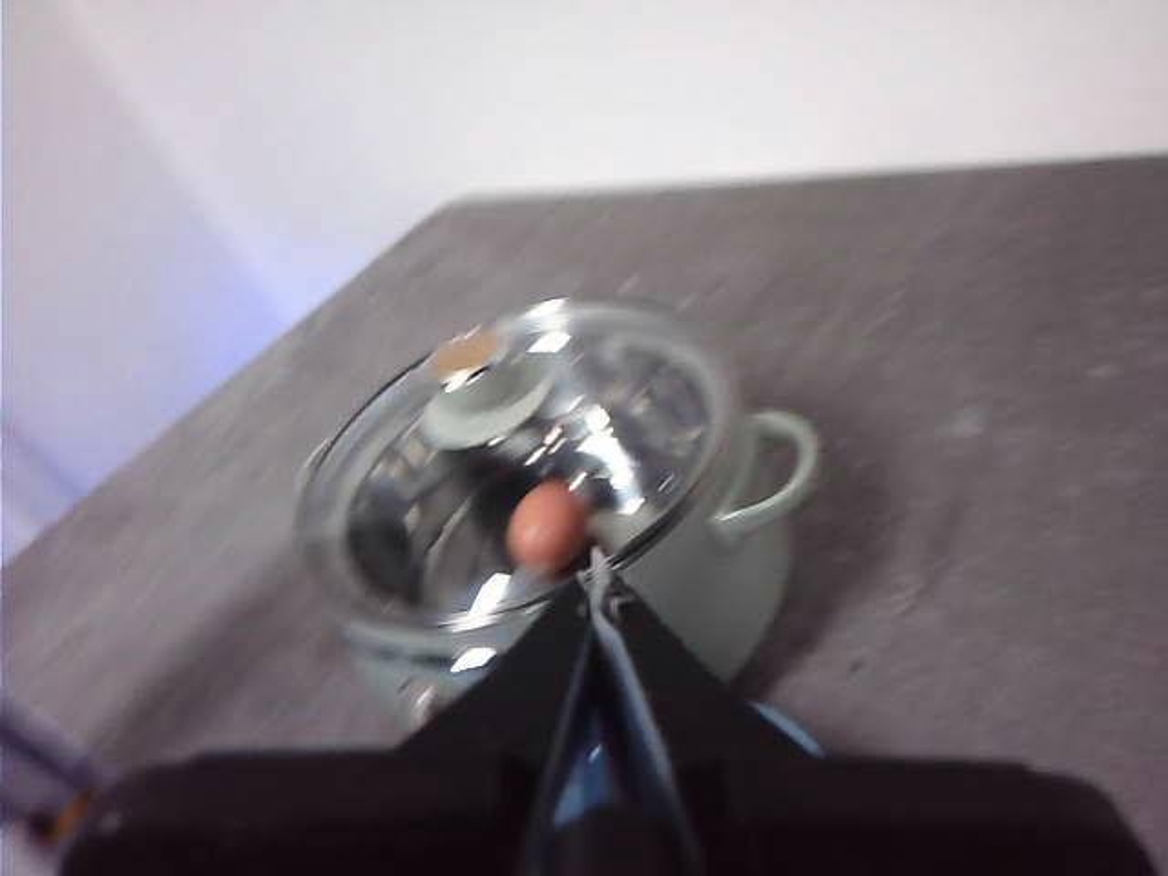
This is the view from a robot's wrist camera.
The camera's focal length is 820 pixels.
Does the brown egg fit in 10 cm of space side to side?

Yes

